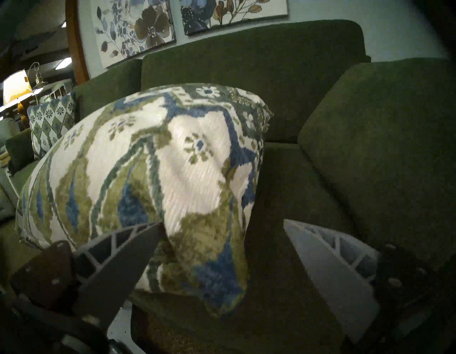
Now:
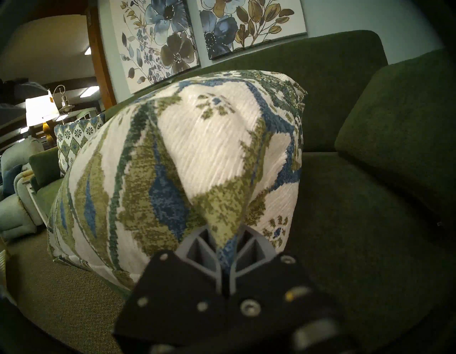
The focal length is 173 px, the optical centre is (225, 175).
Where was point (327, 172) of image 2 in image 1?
[282, 170]
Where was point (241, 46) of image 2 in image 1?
[219, 23]
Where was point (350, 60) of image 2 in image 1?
[325, 52]
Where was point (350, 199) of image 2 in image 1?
[294, 202]
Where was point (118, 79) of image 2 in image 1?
[91, 52]
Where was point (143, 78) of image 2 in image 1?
[116, 51]
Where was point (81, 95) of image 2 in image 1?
[56, 67]
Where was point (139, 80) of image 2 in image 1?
[112, 53]
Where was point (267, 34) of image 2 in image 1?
[246, 13]
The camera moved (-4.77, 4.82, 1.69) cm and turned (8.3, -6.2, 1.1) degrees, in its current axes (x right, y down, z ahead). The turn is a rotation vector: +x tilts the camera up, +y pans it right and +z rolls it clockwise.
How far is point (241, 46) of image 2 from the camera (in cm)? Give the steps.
Match in image 1: (219, 23)
Lens distortion: too large to triangulate
Depth by eye ≈ 95.3 cm
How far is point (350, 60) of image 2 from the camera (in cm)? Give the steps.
Match in image 1: (325, 52)
Lens distortion: too large to triangulate
Depth by eye ≈ 48.6 cm
